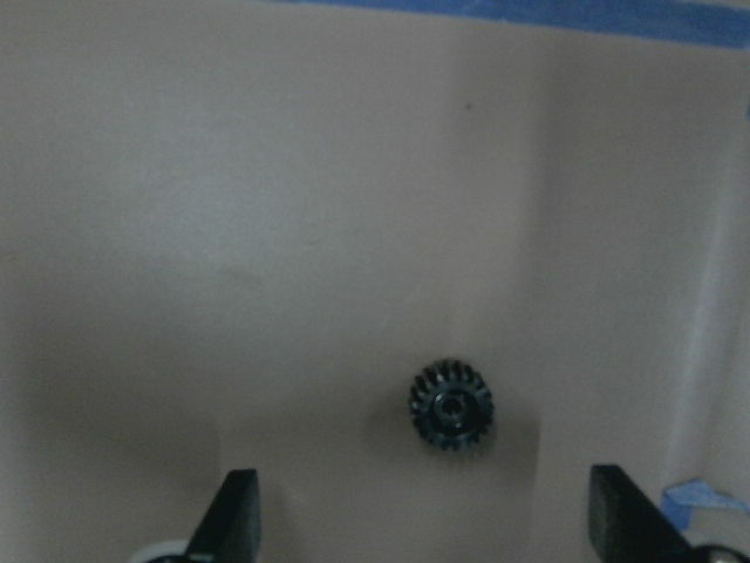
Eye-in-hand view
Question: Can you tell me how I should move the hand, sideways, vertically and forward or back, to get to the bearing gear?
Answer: Right: 7 mm, then up: 27 mm, then back: 13 mm

